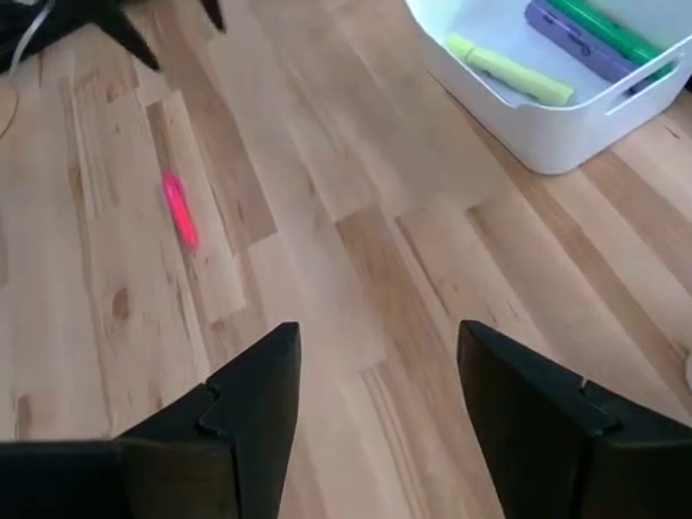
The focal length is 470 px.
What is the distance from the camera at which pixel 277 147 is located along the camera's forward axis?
0.42 metres

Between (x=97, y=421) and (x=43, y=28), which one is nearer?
(x=97, y=421)

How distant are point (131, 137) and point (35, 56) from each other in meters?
0.27

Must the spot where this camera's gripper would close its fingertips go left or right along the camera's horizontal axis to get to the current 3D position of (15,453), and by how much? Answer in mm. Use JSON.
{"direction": "left", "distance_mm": 35}

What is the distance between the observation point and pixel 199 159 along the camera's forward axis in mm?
447

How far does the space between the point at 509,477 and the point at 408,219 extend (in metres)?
0.28

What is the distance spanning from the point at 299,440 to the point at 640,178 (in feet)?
0.96

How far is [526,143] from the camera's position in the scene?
1.050 feet

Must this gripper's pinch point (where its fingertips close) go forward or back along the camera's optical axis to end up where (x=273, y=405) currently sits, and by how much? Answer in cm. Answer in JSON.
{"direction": "back", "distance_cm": 3.1}

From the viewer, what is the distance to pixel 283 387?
85mm

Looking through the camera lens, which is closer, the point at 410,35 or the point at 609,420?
the point at 609,420

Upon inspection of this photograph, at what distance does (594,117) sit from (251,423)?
29.4 cm

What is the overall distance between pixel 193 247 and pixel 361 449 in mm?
222

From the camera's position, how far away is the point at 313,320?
34.5cm

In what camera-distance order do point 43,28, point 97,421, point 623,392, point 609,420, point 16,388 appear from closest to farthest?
1. point 609,420
2. point 623,392
3. point 97,421
4. point 16,388
5. point 43,28

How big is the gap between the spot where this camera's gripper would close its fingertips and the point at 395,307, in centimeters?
22.4

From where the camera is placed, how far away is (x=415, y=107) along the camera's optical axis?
1.315 ft

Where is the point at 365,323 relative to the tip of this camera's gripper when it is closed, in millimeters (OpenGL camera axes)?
(5, -27, -223)

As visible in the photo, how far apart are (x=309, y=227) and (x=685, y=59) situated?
27.3cm

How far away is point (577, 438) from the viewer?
0.200 ft

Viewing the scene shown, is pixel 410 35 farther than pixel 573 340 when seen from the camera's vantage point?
Yes

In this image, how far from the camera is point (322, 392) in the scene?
0.32 m

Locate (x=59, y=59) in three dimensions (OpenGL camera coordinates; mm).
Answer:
(-373, 260, -595)

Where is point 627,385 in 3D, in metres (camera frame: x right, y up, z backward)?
(0.165, -0.074, -0.272)

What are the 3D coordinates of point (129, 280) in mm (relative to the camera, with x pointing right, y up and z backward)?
(-193, -19, -409)

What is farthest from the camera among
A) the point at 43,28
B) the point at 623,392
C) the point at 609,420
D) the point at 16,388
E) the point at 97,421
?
the point at 43,28

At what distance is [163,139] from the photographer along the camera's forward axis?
1.557ft
